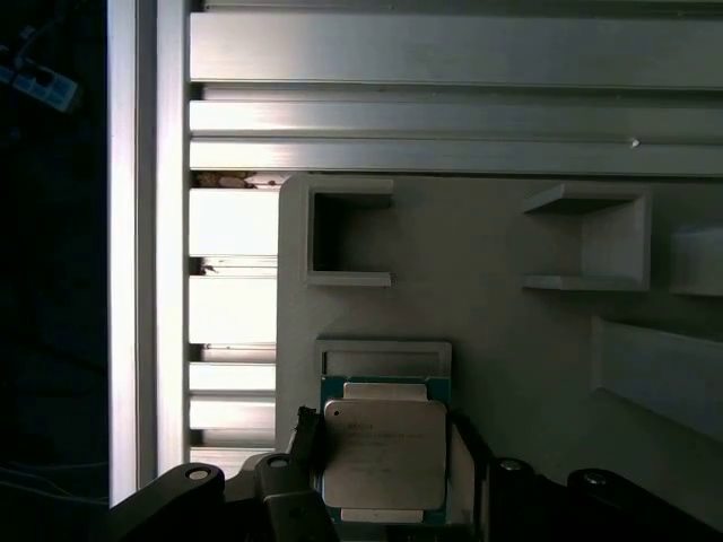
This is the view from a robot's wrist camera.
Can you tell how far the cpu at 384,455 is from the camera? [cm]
15.0 cm
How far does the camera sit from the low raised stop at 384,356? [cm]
18.7 cm
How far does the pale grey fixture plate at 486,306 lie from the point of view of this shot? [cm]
19.8 cm
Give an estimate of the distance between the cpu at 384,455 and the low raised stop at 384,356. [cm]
4.6 cm
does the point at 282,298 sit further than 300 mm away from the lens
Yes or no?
no
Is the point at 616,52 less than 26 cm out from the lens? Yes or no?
yes
